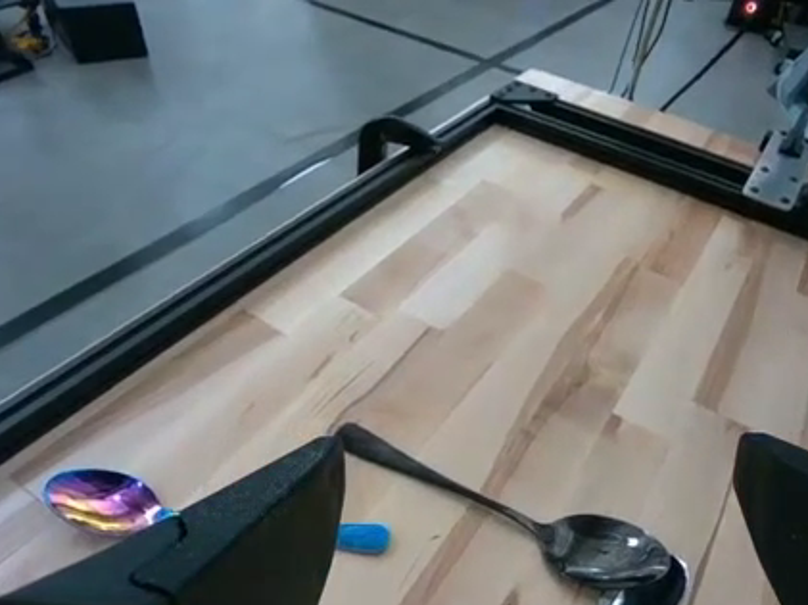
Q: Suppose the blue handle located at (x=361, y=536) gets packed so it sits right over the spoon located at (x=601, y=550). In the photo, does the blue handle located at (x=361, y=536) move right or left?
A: right
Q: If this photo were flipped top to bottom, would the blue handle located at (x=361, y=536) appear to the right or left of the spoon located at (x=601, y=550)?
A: left
